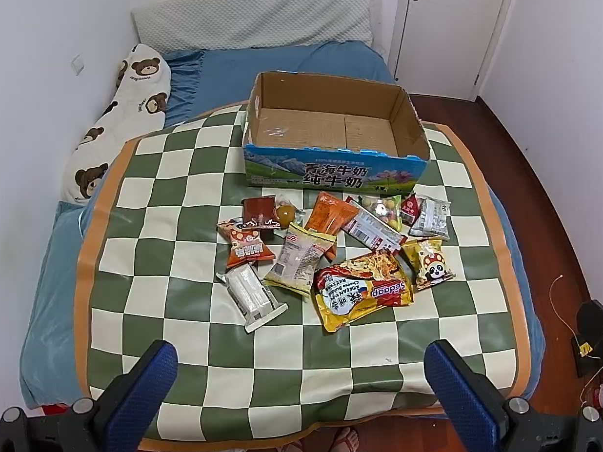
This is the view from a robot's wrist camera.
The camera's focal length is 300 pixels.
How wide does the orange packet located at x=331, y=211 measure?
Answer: Roughly 6.0 centimeters.
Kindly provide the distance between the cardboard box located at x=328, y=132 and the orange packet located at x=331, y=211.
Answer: Roughly 18.4 centimeters.
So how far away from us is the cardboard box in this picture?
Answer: Roughly 55.4 centimeters.
